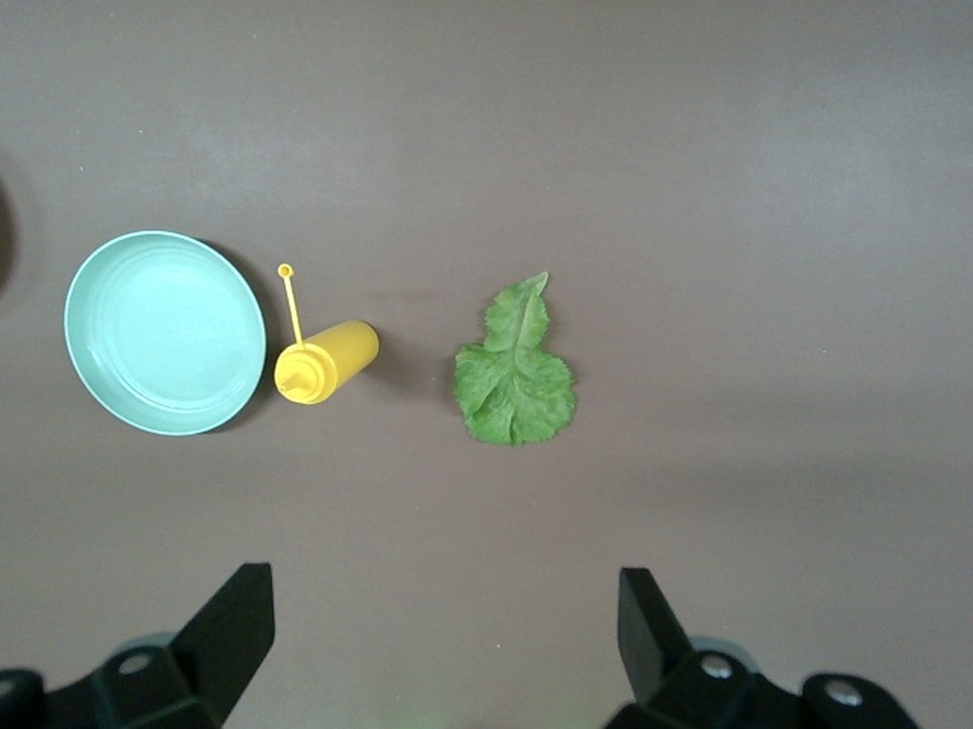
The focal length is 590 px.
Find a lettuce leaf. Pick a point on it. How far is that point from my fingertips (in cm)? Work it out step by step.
Where the fingertips would meet: at (451, 581), depth ~ 16.4 cm
Lettuce leaf: at (516, 372), depth ~ 56.3 cm
Ahead = object depth - fingertip depth = 56.3 - 16.4 = 39.9 cm
Right of the fingertips ~ 3.6 cm
Down from the fingertips ~ -5.4 cm
Total distance = sqrt(ahead**2 + right**2 + down**2) = sqrt(39.9**2 + 3.6**2 + (-5.4)**2) = 40.4 cm
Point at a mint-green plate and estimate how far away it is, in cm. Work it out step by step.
Location: (163, 331)
Edges: (165, 233), (165, 435)
Size in pixels = 435 - 233 = 202 px
Actual size ~ 19.8 cm
Distance = focal length * actual size / size in pixels = 590 * 19.8 / 202 = 57.8 cm
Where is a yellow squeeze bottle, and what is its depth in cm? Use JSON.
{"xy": [329, 362], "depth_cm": 44.0}
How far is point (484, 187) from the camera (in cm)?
54.2
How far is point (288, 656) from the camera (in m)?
0.654
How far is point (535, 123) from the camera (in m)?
0.528
